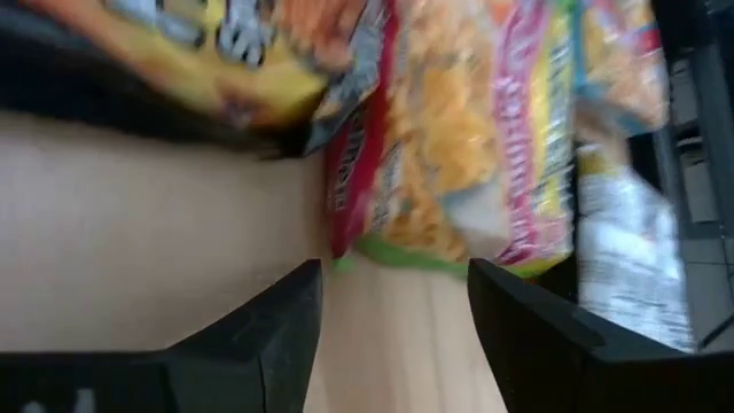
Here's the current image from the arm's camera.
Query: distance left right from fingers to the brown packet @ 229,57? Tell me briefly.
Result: The left/right gap between the gripper fingers and the brown packet @ 229,57 measures 41 mm left.
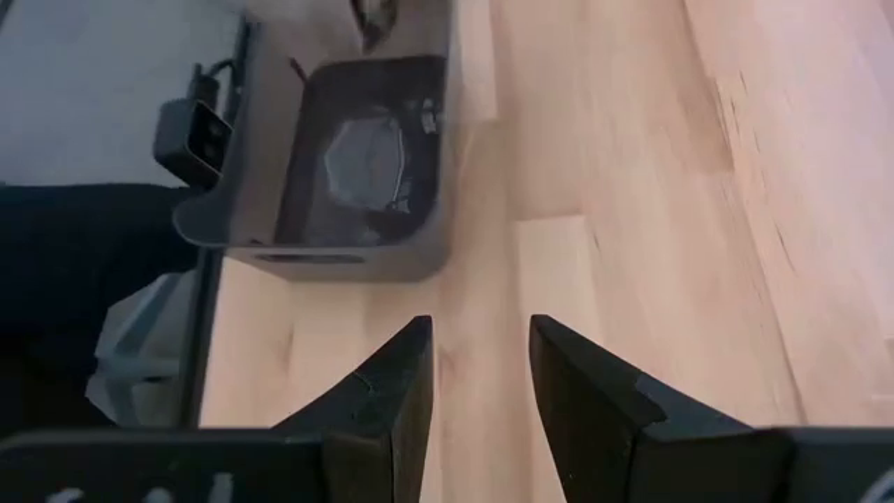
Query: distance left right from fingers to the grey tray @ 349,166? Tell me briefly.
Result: The left/right gap between the gripper fingers and the grey tray @ 349,166 measures 76 mm left.
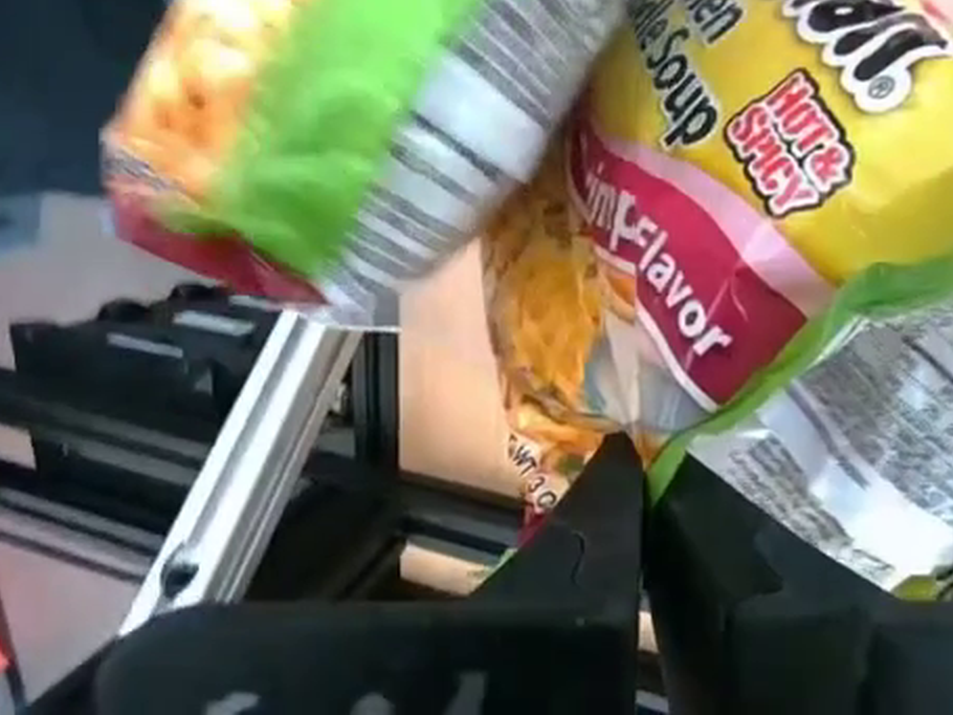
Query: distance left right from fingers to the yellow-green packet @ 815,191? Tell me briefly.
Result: The left/right gap between the gripper fingers and the yellow-green packet @ 815,191 measures 17 mm right.
